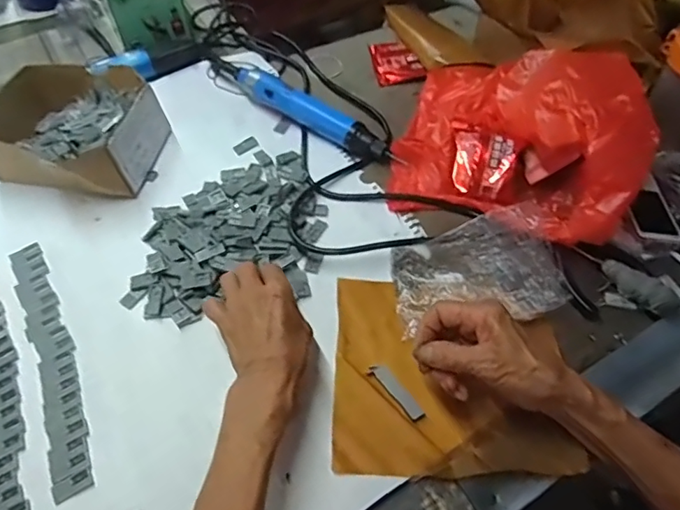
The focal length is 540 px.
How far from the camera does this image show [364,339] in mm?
491

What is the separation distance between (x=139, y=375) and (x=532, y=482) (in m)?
0.331

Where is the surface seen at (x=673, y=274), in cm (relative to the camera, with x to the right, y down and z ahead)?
(33.9, 1.9, 53.8)

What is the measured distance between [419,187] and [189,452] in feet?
1.147

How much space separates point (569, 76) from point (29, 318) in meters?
0.566

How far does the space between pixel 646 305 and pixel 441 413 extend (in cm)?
22.0

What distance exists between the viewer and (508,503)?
1.337 ft

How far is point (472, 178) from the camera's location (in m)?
0.571

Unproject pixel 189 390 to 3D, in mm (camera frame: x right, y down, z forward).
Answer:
(-127, 113, 469)

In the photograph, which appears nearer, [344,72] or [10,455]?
[10,455]

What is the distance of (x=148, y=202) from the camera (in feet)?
1.943

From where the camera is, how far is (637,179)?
0.505 metres

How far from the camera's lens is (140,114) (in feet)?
1.933

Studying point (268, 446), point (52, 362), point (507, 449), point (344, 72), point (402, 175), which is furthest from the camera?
point (344, 72)

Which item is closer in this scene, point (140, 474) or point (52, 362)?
point (140, 474)

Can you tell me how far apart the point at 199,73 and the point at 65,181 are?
244 mm

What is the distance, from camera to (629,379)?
470 millimetres

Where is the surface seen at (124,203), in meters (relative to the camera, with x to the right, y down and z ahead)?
(-0.233, -0.057, 0.591)

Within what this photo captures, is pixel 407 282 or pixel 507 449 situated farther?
pixel 407 282

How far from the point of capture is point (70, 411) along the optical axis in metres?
0.455

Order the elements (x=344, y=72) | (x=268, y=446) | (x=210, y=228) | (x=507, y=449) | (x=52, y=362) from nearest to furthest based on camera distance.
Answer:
1. (x=268, y=446)
2. (x=507, y=449)
3. (x=52, y=362)
4. (x=210, y=228)
5. (x=344, y=72)

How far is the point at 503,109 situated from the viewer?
1.961 ft

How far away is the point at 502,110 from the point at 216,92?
0.359 m
